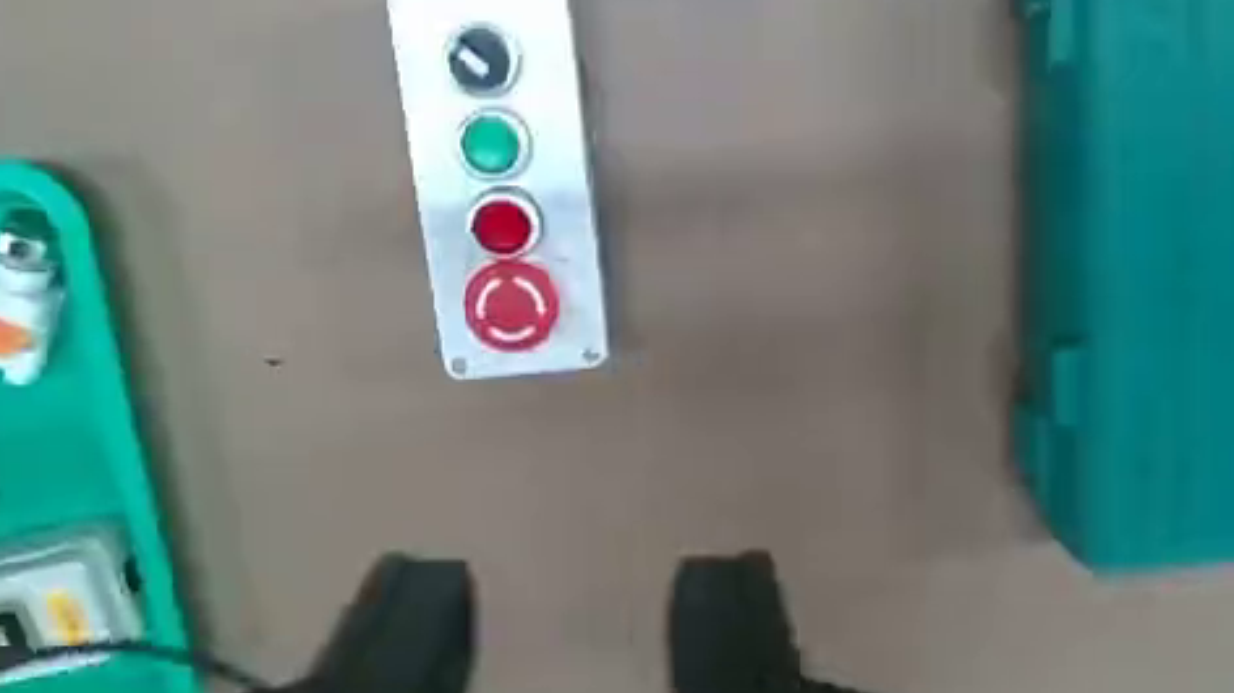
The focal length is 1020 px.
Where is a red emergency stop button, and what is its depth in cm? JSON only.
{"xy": [513, 294], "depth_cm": 41.2}
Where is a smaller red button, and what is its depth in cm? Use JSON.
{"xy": [508, 218], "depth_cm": 41.3}
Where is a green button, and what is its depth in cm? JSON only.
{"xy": [490, 139], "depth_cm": 40.6}
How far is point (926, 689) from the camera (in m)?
0.56
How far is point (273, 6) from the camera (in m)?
0.47
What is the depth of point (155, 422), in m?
0.52
